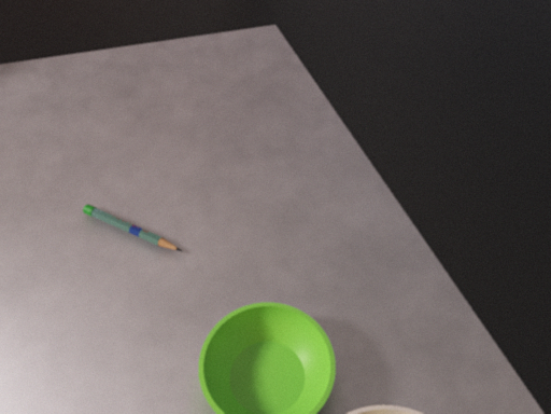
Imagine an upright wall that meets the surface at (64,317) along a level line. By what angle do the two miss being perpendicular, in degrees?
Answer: 0°.
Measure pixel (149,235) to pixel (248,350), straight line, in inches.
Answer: 5.2 in.
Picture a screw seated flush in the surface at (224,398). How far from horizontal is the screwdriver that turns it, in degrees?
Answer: 42°.
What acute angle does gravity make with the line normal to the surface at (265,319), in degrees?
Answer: 56°.
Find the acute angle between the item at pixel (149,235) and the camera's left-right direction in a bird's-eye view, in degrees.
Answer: 27°.
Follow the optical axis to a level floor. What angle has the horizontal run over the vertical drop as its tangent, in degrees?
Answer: 43°.
